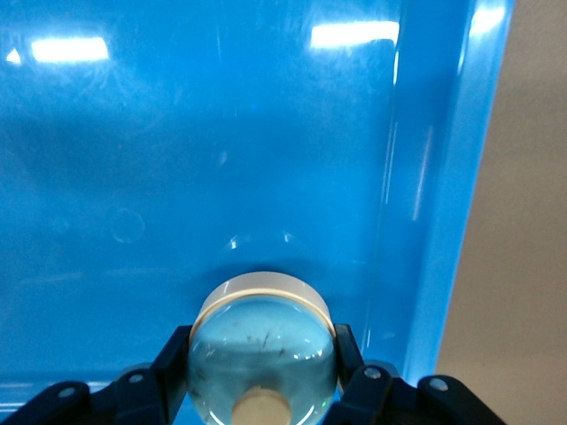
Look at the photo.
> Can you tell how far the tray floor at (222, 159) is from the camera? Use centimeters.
14.4
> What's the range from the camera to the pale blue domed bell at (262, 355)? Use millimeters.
118
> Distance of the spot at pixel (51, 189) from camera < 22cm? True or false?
True.
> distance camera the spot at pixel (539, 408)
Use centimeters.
20.4
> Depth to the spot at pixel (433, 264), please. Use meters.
0.133
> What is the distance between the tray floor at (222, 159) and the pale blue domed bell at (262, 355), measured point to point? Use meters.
0.078
